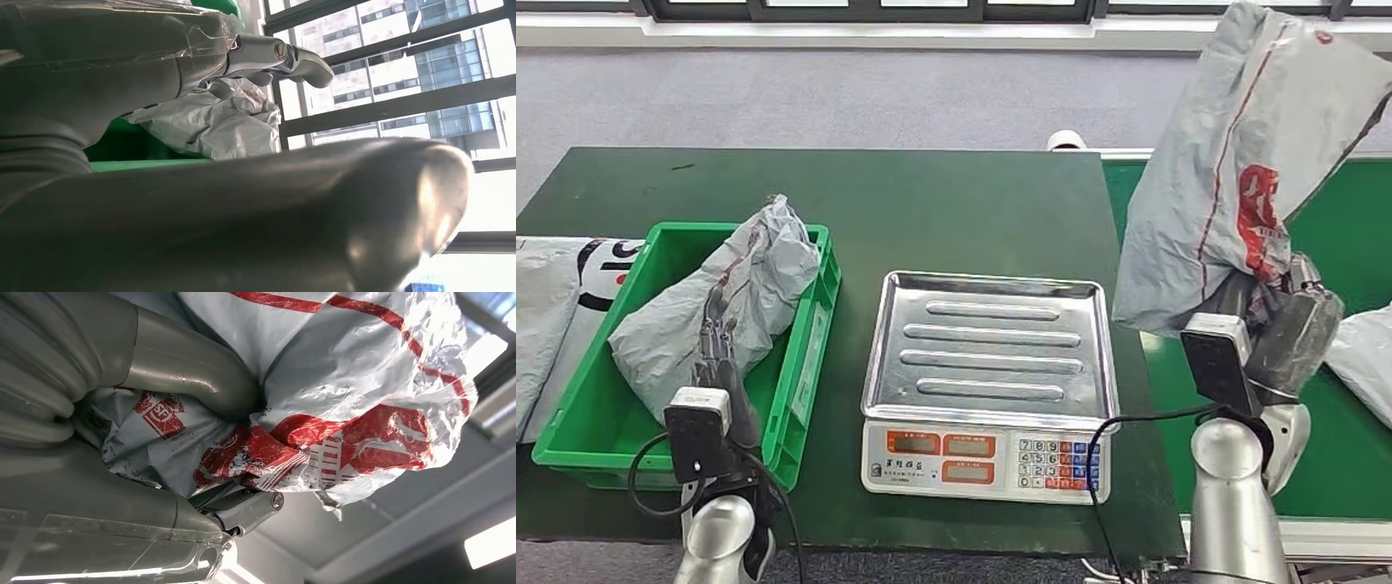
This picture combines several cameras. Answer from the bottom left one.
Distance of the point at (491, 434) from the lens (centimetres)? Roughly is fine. approx. 248 centimetres
